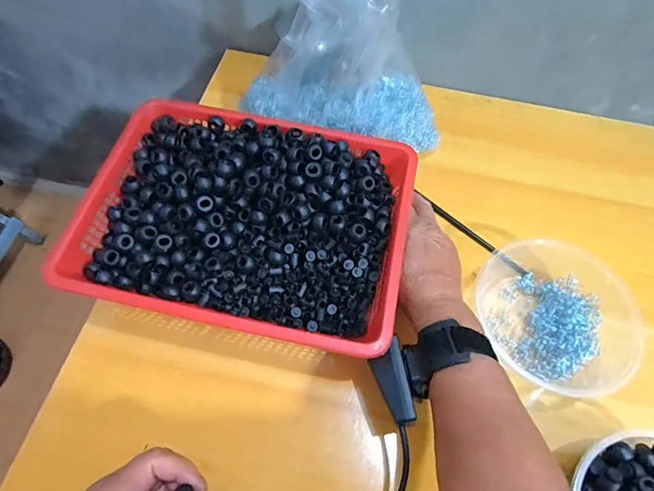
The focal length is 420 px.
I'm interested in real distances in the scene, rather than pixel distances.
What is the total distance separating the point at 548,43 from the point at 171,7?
49.1cm

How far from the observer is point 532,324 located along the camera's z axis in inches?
16.07

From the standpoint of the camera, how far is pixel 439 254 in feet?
1.218

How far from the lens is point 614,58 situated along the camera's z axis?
0.491 metres

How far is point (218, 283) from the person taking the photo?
0.382 m

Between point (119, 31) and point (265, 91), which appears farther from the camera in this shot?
point (119, 31)

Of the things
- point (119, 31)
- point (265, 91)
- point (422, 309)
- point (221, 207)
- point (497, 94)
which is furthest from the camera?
point (119, 31)

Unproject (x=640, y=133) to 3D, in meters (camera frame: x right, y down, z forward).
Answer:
(0.403, -0.144, 0.533)

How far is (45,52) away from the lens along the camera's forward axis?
737mm

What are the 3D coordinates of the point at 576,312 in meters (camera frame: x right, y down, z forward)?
(0.241, 0.065, 0.402)

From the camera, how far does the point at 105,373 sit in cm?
38.2

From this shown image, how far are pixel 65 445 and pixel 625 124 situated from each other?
0.718m

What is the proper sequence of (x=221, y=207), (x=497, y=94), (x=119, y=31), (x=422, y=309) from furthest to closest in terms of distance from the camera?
1. (x=119, y=31)
2. (x=497, y=94)
3. (x=221, y=207)
4. (x=422, y=309)

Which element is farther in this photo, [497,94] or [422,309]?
[497,94]

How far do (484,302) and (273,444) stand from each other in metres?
0.243

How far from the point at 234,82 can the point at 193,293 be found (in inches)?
13.48

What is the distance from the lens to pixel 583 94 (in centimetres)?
54.2

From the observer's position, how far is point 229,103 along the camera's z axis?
0.558 m

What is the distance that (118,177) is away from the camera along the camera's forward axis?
1.352 feet

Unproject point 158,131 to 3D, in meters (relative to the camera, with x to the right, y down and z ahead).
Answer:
(-0.179, -0.121, 0.441)

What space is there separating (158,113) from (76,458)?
33.6cm

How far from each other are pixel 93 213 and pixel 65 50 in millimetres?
511

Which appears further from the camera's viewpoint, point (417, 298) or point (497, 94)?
point (497, 94)
